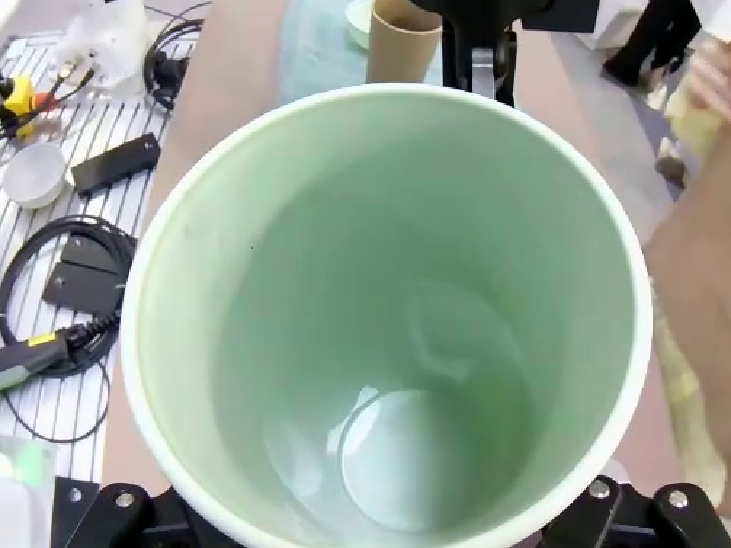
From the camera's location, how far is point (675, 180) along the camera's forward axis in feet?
6.40

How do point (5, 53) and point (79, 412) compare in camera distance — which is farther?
point (5, 53)

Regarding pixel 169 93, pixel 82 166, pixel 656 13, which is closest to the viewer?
pixel 82 166

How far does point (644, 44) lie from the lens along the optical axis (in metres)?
2.08

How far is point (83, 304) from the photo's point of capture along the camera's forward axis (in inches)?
24.94

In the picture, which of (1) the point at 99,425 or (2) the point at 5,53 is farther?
(2) the point at 5,53

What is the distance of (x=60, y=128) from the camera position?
2.585 ft

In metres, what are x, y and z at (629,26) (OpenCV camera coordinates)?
(1.331, -1.254, 2.237)

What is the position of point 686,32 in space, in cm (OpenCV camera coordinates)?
(146.6, -110.8, 192.8)

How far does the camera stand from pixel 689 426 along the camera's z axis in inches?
19.11

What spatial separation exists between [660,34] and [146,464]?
255.4 cm

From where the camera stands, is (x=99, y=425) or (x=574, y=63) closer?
(x=99, y=425)

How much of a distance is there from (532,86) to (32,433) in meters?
0.86

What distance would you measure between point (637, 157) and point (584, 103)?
1.126ft

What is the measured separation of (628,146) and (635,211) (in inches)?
14.75

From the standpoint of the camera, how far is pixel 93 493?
53.1 centimetres

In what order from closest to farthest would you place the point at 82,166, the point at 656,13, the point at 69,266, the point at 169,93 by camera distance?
1. the point at 69,266
2. the point at 82,166
3. the point at 169,93
4. the point at 656,13

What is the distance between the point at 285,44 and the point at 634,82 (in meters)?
2.20

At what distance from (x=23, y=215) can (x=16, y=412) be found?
1.011ft

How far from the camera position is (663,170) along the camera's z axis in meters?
1.98

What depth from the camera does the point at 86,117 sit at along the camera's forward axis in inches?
31.74

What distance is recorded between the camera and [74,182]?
0.72m

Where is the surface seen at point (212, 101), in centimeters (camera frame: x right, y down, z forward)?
(-20.5, -22.8, 65.6)
